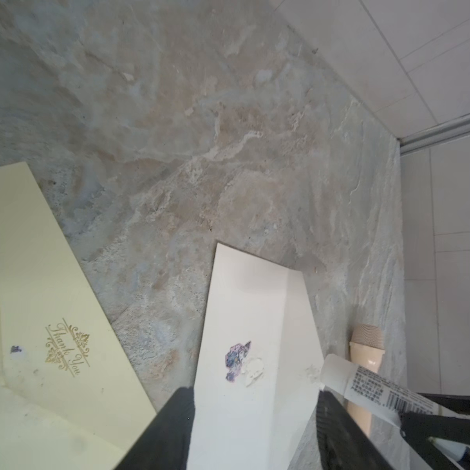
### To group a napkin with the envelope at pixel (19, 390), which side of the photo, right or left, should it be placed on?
left

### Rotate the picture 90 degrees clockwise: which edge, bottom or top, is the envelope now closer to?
top

